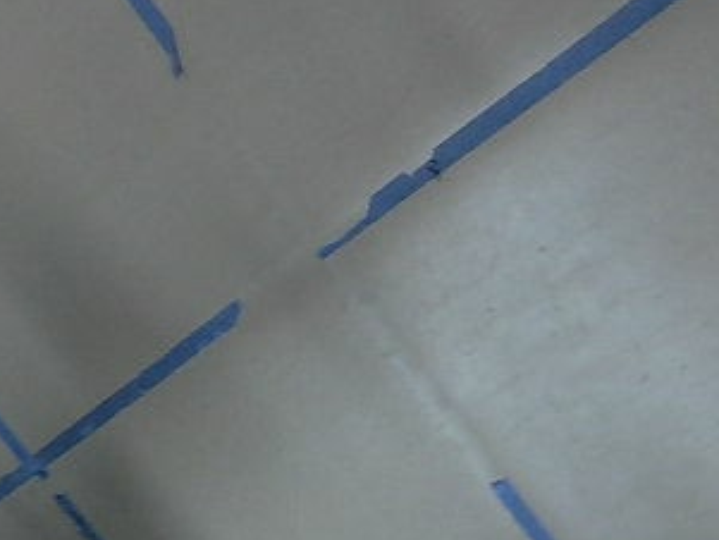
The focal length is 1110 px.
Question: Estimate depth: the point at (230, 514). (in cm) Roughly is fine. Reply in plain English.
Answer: 59cm, roughly.

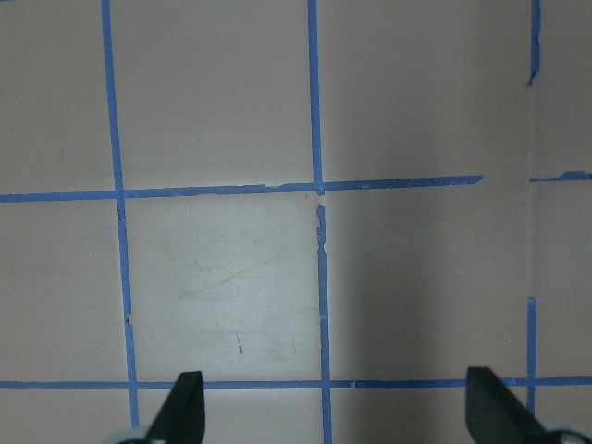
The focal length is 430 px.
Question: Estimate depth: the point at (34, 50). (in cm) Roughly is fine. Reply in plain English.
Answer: 50cm, roughly.

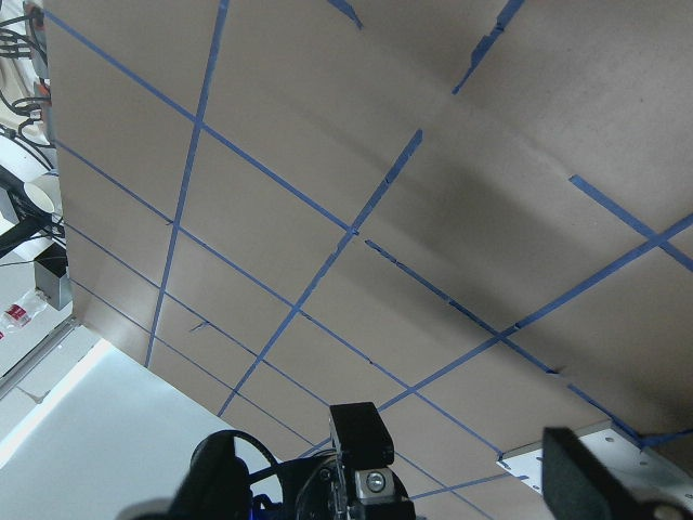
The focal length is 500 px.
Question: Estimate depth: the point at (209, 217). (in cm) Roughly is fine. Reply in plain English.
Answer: 77cm, roughly.

